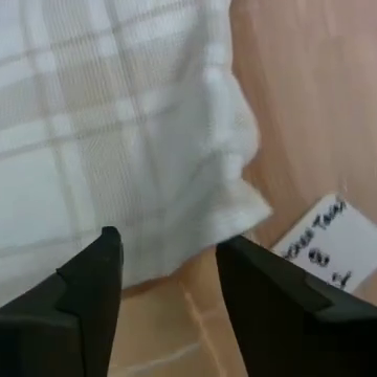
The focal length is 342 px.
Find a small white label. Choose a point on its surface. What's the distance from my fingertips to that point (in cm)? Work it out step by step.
Where the fingertips would meet: pixel (181, 247), depth ≈ 10.9 cm
Small white label: pixel (336, 243), depth ≈ 15.3 cm
Ahead = object depth - fingertip depth = 15.3 - 10.9 = 4.4 cm
Right of the fingertips ≈ 7.4 cm
Down from the fingertips ≈ 0.6 cm
Distance = sqrt(ahead^2 + right^2 + down^2) = sqrt(4.4^2 + 7.4^2 + 0.6^2) = 8.6 cm
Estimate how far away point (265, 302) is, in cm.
7.6
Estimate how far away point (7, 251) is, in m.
0.164
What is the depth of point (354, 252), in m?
0.151
